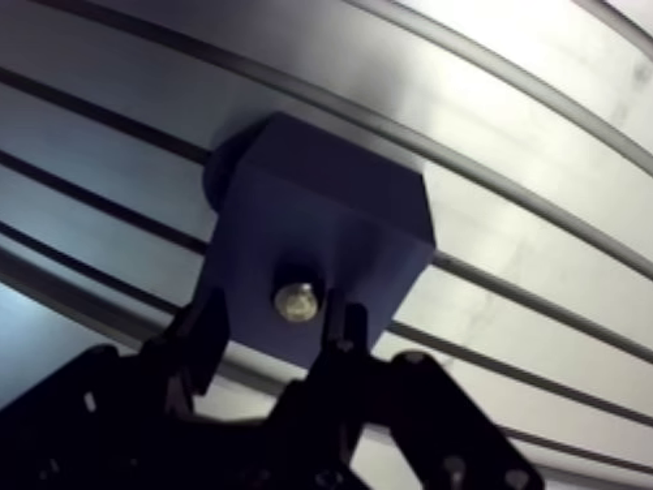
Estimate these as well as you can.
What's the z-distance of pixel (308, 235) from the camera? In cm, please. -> 17.2
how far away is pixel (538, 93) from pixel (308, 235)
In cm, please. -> 13.1
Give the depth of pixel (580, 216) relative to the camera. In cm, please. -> 23.2
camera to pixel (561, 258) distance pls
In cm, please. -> 24.4
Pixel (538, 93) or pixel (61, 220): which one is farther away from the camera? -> pixel (61, 220)
